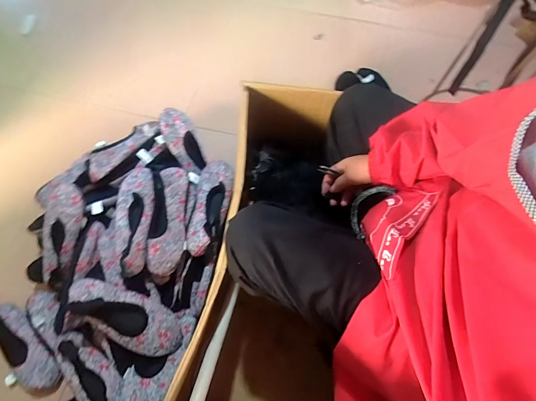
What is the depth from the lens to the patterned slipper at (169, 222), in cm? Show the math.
Edges: (172, 167), (163, 277)
Physical span parallel to the image plane ≈ 26.1 cm
Apparent span = √((172 − 163)² + (277 − 167)²) = 110 px
Focal length ≈ 330 px
Depth = focal length × physical span ÷ apparent span = 330 × 26.1 ÷ 110 = 78.3 cm
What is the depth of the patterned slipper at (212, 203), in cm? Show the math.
Edges: (220, 161), (200, 256)
Physical span parallel to the image plane ≈ 24.3 cm
Apparent span = √((220 − 200)² + (256 − 161)²) = 97 px
Depth = focal length × physical span ÷ apparent span = 330 × 24.3 ÷ 97 = 82.7 cm
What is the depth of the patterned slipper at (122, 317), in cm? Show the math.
Edges: (64, 313), (182, 333)
Physical span parallel to the image plane ≈ 25.8 cm
Apparent span = √((182 − 64)² + (333 − 313)²) = 120 px
Depth = focal length × physical span ÷ apparent span = 330 × 25.8 ÷ 120 = 71.0 cm
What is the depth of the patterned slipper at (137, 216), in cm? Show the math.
Edges: (140, 167), (125, 277)
Physical span parallel to the image plane ≈ 26.1 cm
Apparent span = √((140 − 125)² + (277 − 167)²) = 111 px
Depth = focal length × physical span ÷ apparent span = 330 × 26.1 ÷ 111 = 77.6 cm
